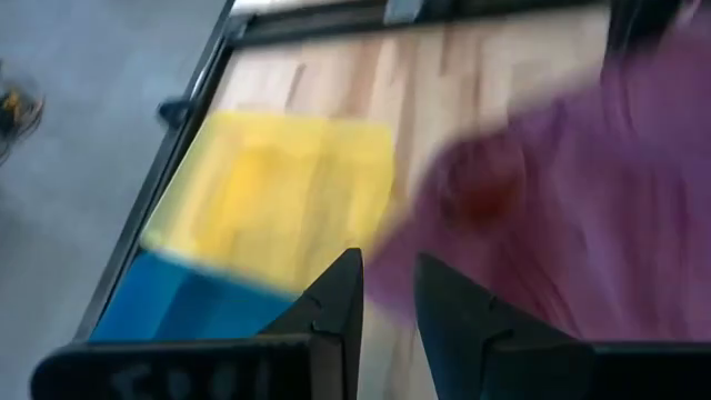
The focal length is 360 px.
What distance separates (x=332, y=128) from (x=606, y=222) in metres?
0.350

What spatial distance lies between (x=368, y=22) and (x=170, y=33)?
2448 mm

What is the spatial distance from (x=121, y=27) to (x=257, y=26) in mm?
2749

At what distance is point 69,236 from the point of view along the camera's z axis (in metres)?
1.893

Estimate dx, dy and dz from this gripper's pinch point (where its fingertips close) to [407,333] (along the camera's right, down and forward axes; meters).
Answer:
(0.037, 0.106, 0.236)

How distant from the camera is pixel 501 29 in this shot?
1.573 ft

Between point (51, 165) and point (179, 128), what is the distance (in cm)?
230.3

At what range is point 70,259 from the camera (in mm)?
1818

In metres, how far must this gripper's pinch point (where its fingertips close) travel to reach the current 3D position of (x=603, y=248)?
0.164

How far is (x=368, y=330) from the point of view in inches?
14.06

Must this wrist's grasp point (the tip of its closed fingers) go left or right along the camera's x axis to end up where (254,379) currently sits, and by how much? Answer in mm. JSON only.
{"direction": "left", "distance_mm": 21}

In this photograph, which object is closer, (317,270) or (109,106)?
(317,270)

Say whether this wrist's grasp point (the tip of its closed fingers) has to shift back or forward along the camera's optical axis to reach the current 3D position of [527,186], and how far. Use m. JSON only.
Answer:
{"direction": "forward", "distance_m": 0.124}

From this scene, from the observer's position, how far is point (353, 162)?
17.78 inches

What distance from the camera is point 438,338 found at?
0.082 meters

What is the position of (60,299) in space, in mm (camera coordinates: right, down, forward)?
(-1438, 462, 1715)

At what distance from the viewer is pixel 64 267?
180.6 cm

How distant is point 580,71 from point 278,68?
423 mm

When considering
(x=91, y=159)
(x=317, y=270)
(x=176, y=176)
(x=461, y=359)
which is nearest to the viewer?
(x=461, y=359)

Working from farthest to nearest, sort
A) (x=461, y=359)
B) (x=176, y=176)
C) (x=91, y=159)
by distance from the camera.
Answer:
(x=91, y=159) → (x=176, y=176) → (x=461, y=359)

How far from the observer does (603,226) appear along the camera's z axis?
20.9 centimetres

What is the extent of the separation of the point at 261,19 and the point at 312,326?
0.677m

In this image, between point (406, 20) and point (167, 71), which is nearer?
point (406, 20)

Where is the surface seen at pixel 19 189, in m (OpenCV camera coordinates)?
(-2.071, -0.087, 2.173)

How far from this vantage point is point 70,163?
84.79 inches

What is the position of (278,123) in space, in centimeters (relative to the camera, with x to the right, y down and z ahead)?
(-11.6, -11.5, 51.8)

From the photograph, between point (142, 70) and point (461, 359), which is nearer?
point (461, 359)
